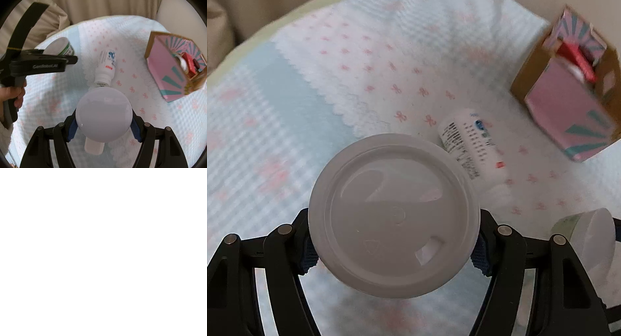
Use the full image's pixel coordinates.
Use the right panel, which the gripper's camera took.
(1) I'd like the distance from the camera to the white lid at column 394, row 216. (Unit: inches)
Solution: From the lens, the white lid at column 394, row 216 is about 3.2 inches away.
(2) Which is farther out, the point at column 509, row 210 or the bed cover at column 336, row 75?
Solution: Between the point at column 509, row 210 and the bed cover at column 336, row 75, the object deeper in the scene is the bed cover at column 336, row 75.
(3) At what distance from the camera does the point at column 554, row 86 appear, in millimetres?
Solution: Seen from the camera, the point at column 554, row 86 lies at a depth of 197 millimetres.
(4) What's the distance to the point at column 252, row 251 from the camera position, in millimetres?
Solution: Looking through the camera, the point at column 252, row 251 is about 61 millimetres away.
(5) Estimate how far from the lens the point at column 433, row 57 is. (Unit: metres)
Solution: The distance between the lens and the point at column 433, row 57 is 0.292 metres.
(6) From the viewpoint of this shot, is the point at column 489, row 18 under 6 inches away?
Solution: No
